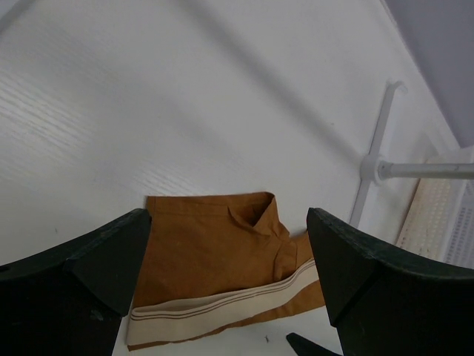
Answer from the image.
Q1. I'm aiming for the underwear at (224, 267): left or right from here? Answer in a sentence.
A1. The lateral correction needed for the underwear at (224, 267) is to the left.

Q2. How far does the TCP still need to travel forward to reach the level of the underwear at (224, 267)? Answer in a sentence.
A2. Ignoring sideways offset, the underwear at (224, 267) is ahead of the fingertips along the tool axis by 6.5 centimetres.

